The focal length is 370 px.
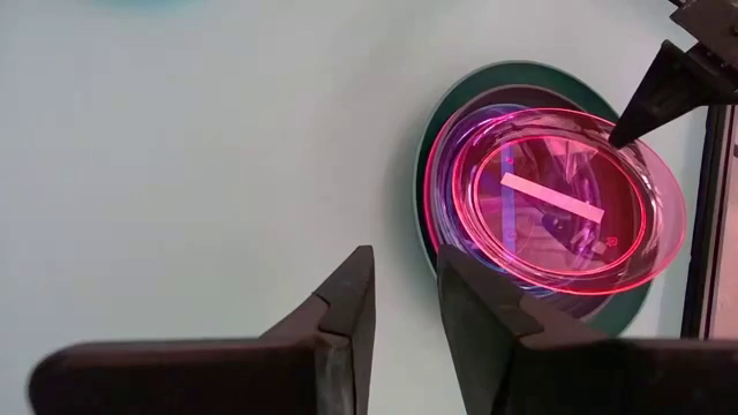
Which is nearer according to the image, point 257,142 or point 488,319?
point 488,319

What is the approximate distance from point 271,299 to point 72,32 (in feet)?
0.756

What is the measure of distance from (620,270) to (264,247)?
28.2cm

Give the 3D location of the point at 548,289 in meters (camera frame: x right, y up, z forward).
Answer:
(0.143, -0.064, 0.294)

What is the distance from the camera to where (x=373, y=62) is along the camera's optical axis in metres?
0.324

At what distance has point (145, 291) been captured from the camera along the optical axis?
0.803 ft

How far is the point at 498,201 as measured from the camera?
30.6 centimetres

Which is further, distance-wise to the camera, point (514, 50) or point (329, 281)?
point (514, 50)

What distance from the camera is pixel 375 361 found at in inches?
11.15

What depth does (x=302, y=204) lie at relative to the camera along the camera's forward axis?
0.285 meters

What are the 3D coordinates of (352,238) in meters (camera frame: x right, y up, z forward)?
(-0.011, -0.023, 0.293)

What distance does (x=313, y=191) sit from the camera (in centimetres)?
28.9

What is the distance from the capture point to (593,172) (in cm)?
31.4

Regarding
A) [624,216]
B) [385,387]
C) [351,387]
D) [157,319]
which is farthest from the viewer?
[624,216]

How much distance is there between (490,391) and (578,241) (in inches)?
11.30

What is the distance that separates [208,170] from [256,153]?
0.119 feet

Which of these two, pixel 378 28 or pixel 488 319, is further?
pixel 378 28

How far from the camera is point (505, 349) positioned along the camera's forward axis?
0.208 feet

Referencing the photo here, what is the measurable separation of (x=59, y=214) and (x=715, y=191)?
2.009 feet

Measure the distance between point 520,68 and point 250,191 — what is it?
9.81 inches

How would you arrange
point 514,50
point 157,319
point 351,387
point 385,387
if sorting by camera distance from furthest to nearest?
point 514,50
point 385,387
point 157,319
point 351,387

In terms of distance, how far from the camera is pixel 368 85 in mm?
319

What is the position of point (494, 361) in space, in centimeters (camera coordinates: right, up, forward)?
(2.3, -2.8, 6.8)
